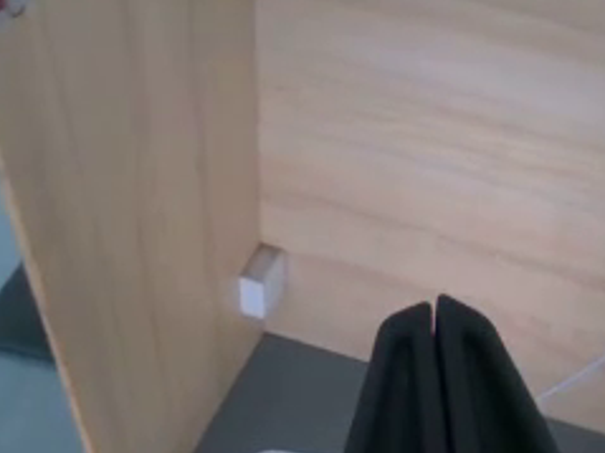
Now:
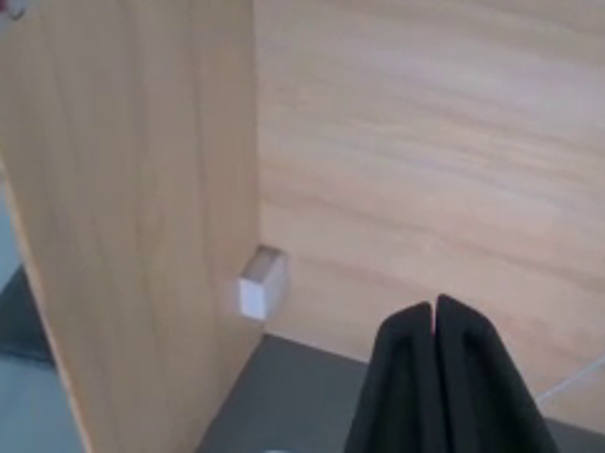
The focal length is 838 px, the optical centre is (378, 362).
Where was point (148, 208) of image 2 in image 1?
[148, 207]
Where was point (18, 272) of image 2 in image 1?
[18, 269]
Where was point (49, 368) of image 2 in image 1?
[49, 366]
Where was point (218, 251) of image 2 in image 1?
[219, 250]
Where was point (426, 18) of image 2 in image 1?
[428, 17]
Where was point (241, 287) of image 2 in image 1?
[241, 285]
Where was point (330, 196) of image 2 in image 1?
[331, 194]
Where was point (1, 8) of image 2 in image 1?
[0, 6]
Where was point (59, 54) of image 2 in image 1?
[60, 51]
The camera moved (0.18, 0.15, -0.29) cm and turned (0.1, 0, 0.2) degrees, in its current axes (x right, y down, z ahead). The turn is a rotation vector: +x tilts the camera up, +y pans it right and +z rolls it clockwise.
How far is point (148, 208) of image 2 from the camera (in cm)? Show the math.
Match in image 1: (148, 207)
Lens distortion: small
With the camera's turn undone = (148, 207) rotated by (-0.1, 0, -0.2) degrees = (148, 209)
Disparity in y = 209 - 208 = 1 px, too small to triangulate
Depth: about 91.1 cm
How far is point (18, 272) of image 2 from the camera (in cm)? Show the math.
Match in image 1: (18, 269)
Lens distortion: small
With the camera's turn undone = (18, 269) rotated by (-0.1, 0, -0.2) degrees = (18, 272)
Disparity in x = 18 - 18 = 0 px, too small to triangulate
Depth: about 146.0 cm
